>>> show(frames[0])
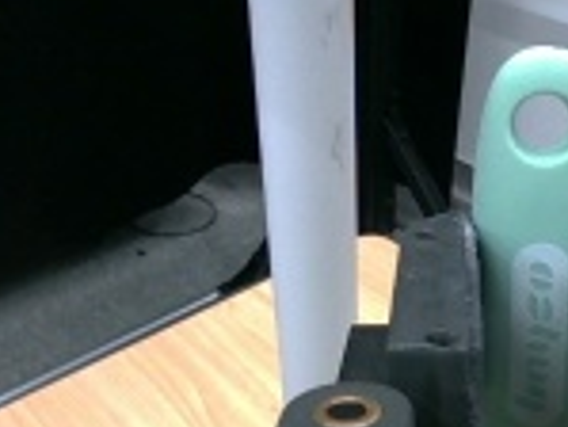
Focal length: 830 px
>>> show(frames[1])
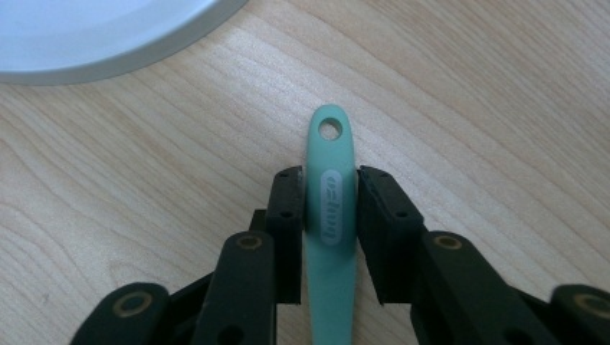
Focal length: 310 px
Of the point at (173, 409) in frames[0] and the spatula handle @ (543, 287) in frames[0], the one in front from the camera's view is the spatula handle @ (543, 287) in frames[0].
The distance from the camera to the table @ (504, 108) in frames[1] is 11.3 centimetres.
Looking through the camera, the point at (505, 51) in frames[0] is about 171.1 centimetres away.
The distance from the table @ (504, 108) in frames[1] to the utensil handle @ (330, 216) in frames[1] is 7.8 centimetres.
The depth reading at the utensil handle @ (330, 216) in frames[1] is 8.9 centimetres.
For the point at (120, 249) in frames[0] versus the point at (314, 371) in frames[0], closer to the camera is the point at (314, 371) in frames[0].
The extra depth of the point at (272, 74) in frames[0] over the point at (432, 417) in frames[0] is 8.1 centimetres.
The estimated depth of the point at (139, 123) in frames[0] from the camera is 166.3 centimetres.
